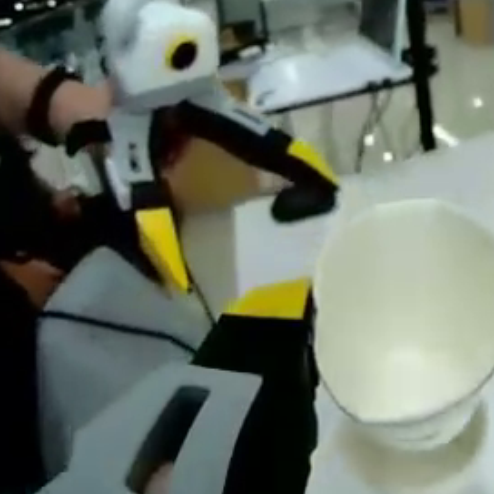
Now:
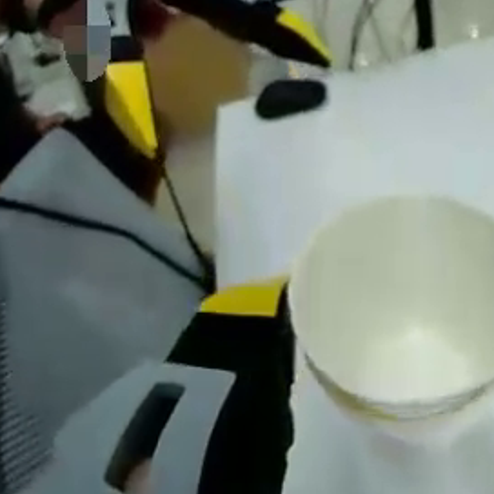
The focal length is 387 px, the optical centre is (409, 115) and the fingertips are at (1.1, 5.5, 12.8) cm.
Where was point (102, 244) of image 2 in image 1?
[145, 345]
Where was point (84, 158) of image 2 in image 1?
[123, 271]
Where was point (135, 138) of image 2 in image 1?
[169, 279]
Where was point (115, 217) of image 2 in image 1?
[154, 322]
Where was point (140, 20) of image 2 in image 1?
[161, 152]
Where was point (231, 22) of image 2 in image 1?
[245, 150]
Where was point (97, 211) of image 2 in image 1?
[138, 319]
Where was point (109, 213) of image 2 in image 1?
[149, 320]
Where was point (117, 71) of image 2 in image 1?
[146, 218]
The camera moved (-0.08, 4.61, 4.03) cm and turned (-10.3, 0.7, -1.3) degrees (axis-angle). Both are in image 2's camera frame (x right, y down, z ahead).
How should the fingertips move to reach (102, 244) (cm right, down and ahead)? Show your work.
In image 1: (145, 345)
Lens distortion: noticeable, but triangulation still works here
With the camera's turn undone = (145, 345) rotated by (10.3, -0.7, 1.3) degrees = (156, 255)
Parallax in x = 156 - 102 = 54 px
Pixels from centre = 156 - 409 = -253 px
Depth = (focal length · move right - pixels from centre · move ahead) / parallax = (387 · (-0.08) - (-253) · 4.03) / 54 = (-30.96 - (-1019.59)) / 54 = 988.63 / 54 = 18.3 cm
Right of the camera ≈ -20.1 cm
Down from the camera ≈ 8.5 cm
From the fingertips = (right, down, depth) - fingertips = (-20.1, 8.5, 18.3) - (1.1, 5.5, 12.8) = (-21.2, 3.0, 5.5) cm
Between the fingers? no
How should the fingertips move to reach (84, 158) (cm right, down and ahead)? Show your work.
In image 1: (123, 271)
Lens distortion: too large to triangulate
Depth ≈ 19.9 cm
Right of the camera ≈ -22.9 cm
Down from the camera ≈ 3.1 cm
From the fingertips = (right, down, depth) - fingertips = (-22.9, 3.1, 19.9) - (1.1, 5.5, 12.8) = (-24.0, -2.4, 7.1) cm
Between the fingers? no
